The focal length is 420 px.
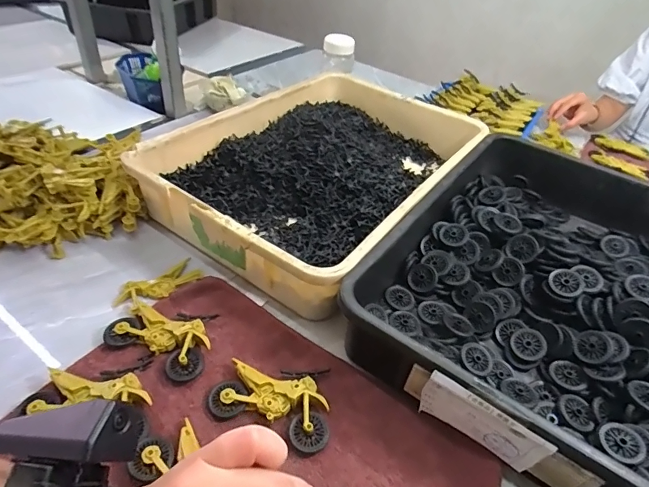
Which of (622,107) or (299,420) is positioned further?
(622,107)

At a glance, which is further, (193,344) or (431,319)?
(431,319)

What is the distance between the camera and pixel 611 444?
15.40 inches

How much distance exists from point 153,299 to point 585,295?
19.90 inches

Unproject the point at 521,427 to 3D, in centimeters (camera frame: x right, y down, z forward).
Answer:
(15.8, 14.7, 33.5)

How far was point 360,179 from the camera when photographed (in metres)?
0.639

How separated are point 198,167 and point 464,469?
530 mm

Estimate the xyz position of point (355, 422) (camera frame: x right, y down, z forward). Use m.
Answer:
(0.031, 0.176, 0.410)

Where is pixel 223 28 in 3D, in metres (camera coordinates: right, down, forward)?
(-0.328, -0.701, 1.361)

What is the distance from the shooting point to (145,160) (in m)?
0.585

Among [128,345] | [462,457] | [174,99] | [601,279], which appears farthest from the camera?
[174,99]

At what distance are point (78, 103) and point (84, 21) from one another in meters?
0.192

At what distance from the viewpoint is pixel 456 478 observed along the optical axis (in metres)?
0.370

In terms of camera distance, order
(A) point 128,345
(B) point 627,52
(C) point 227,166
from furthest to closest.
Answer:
(B) point 627,52, (C) point 227,166, (A) point 128,345

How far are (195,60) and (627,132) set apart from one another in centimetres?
116.2

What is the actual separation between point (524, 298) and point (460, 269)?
0.268 ft

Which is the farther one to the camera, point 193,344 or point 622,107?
point 622,107

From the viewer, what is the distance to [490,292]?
51.6 cm

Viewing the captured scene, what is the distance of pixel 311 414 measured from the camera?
1.305 ft

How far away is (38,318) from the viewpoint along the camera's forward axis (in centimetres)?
46.8

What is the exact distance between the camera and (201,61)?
3.674 ft

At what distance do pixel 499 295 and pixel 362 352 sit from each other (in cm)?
19.5

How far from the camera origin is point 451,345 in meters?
0.471
